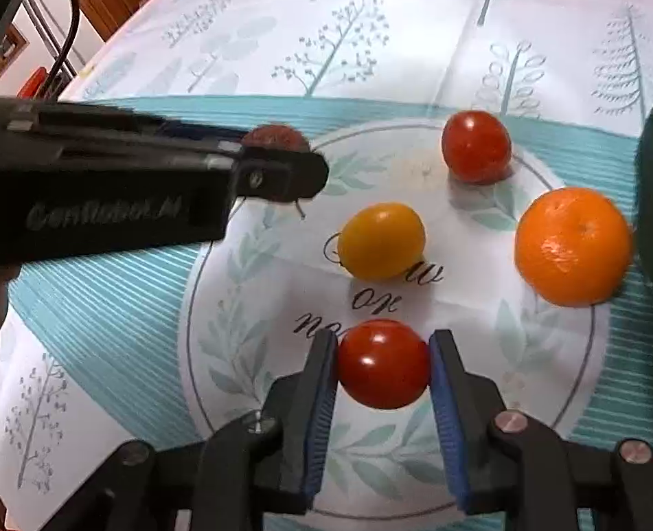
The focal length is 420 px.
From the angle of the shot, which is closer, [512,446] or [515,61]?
[512,446]

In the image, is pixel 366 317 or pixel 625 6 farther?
pixel 625 6

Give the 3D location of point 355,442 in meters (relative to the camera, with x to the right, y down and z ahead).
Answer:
(0.010, 0.070, 0.155)

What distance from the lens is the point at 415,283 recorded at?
0.575ft

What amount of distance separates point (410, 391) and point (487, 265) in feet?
0.26

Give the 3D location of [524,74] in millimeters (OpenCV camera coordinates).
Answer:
(112, -110, 205)

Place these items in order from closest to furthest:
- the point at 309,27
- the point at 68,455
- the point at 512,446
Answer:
the point at 512,446 < the point at 68,455 < the point at 309,27

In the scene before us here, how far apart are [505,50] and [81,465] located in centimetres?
35.9

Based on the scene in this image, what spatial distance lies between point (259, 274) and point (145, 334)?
7.7 cm

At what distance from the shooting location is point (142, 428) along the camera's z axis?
192 mm

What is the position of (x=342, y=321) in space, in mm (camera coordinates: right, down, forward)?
(7, 24, 180)

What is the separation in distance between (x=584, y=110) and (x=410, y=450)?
0.615 ft

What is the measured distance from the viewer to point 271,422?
0.08 m

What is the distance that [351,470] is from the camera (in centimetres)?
15.0

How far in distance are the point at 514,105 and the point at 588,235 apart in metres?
0.11

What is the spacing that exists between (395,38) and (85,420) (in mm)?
317

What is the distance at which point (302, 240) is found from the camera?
0.21 m

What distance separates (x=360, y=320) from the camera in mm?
177

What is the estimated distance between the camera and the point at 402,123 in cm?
21.8

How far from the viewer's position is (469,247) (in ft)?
0.57

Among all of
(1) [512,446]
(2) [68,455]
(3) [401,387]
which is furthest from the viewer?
(2) [68,455]

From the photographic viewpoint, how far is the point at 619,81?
7.05 inches

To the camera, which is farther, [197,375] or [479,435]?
[197,375]
